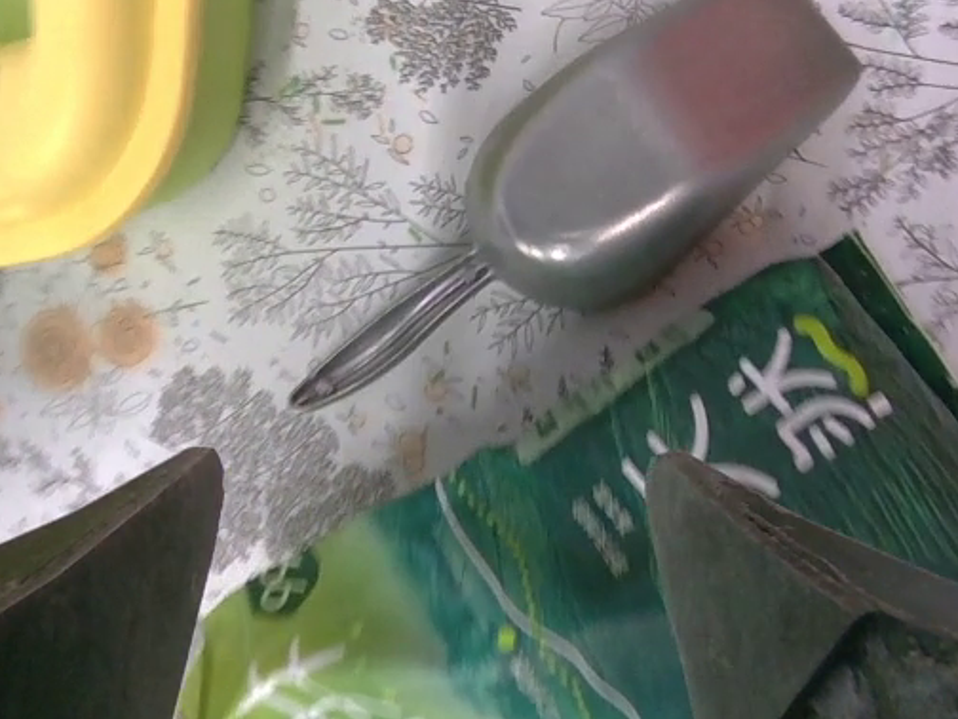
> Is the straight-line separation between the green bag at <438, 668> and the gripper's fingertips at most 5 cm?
no
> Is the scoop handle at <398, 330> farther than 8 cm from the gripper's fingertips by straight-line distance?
yes
